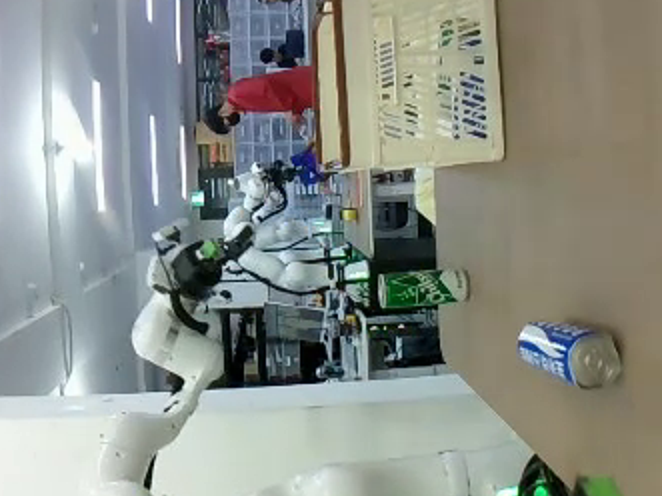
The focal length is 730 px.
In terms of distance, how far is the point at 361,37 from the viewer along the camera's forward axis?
0.814m

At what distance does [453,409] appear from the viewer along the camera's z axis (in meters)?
1.587

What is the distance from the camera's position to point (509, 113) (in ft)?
2.909

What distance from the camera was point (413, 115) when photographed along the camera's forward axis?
822mm

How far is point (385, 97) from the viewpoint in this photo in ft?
2.688
